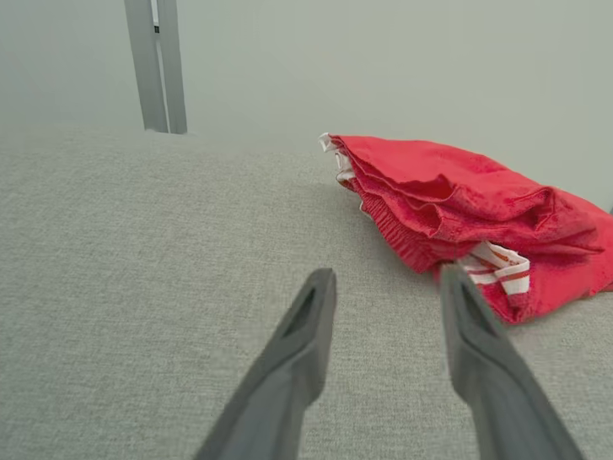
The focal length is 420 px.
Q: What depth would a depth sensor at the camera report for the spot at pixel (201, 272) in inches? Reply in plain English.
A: Relative to the camera, the spot at pixel (201, 272) sits at a depth of 10.6 inches.
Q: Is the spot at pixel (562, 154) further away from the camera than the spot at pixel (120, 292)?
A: yes
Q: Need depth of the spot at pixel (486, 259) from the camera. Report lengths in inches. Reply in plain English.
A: In camera coordinates, the spot at pixel (486, 259) has a depth of 9.7 inches.
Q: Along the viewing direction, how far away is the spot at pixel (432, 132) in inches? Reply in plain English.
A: Seen from the camera, the spot at pixel (432, 132) lies at a depth of 31.0 inches.
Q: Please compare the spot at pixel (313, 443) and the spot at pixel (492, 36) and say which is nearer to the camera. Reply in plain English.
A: Between the spot at pixel (313, 443) and the spot at pixel (492, 36), the lens is nearest to the spot at pixel (313, 443).
